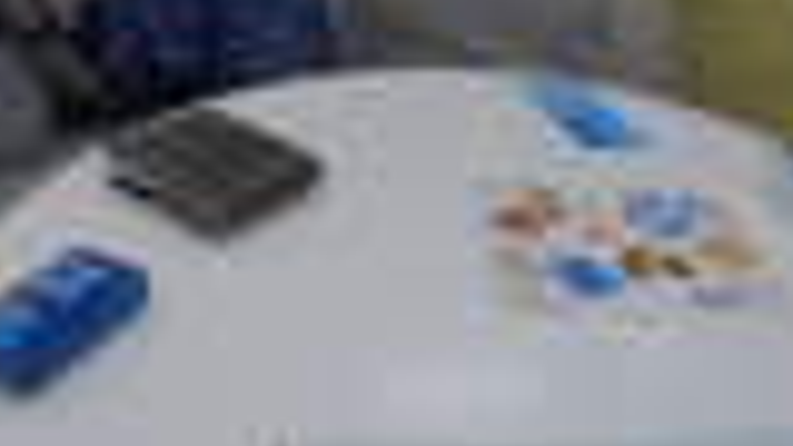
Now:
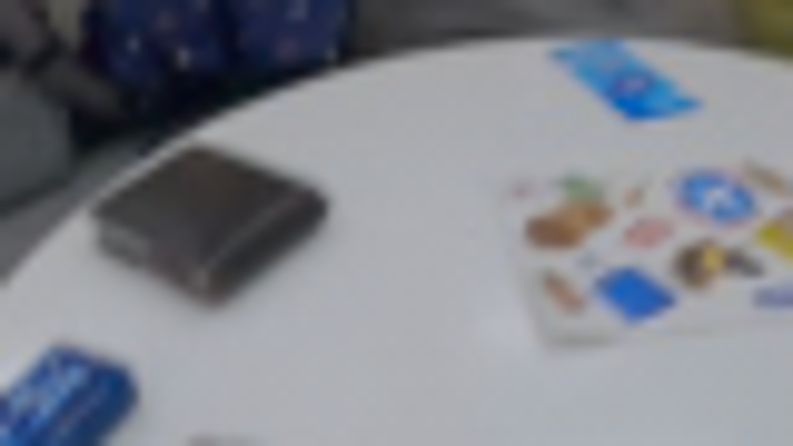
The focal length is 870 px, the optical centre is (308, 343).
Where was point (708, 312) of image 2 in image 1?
[647, 299]
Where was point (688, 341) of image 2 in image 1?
[629, 319]
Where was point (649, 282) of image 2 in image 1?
[597, 270]
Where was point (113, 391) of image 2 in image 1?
[132, 289]
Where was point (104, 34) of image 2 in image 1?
[96, 23]
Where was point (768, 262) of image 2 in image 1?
[701, 269]
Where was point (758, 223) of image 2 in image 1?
[694, 239]
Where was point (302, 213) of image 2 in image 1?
[300, 174]
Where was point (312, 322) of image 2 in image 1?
[304, 262]
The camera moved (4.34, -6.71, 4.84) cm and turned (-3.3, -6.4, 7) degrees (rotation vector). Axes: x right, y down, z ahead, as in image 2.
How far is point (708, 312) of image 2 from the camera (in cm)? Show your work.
In image 1: (647, 299)
Lens distortion: too large to triangulate
Depth by eye ≈ 42.1 cm
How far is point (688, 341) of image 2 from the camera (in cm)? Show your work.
In image 1: (629, 319)
Lens distortion: too large to triangulate
Depth by eye ≈ 40.6 cm
